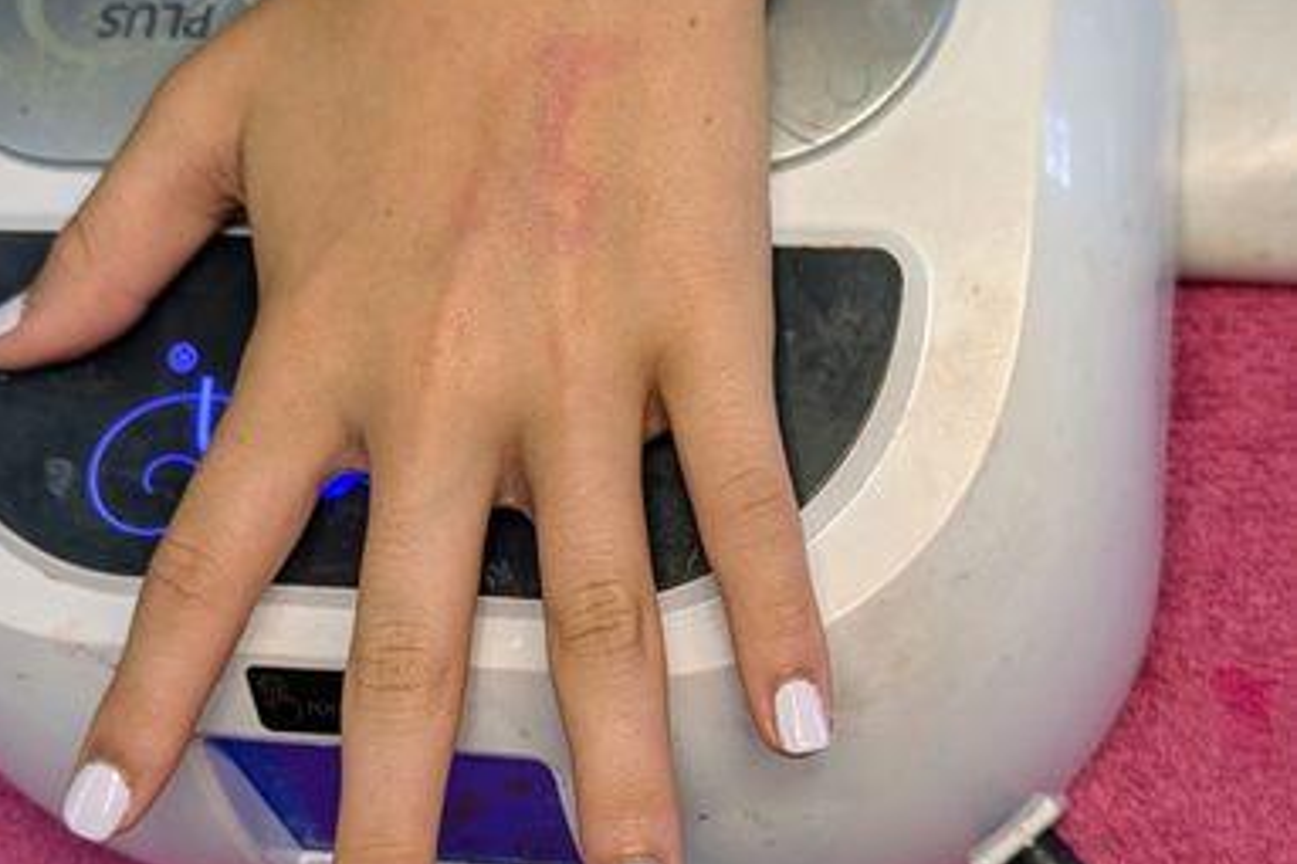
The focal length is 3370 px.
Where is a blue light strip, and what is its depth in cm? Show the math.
Pixel: (469, 811)
Edges: (204, 740), (570, 831)
Size in the image = sqrt((570 - 204)^2 + (831 - 740)^2) = 377 px
Actual size ≈ 5.9 cm
Depth = focal length * actual size / size in the image = 3370 * 5.9 / 377 = 52.7 cm
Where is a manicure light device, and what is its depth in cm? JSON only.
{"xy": [878, 367], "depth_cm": 49.9}
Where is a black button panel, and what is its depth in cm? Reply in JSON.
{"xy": [184, 374], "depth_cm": 53.2}
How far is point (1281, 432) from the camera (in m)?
0.58
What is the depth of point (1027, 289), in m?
0.49
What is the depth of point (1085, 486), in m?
0.50
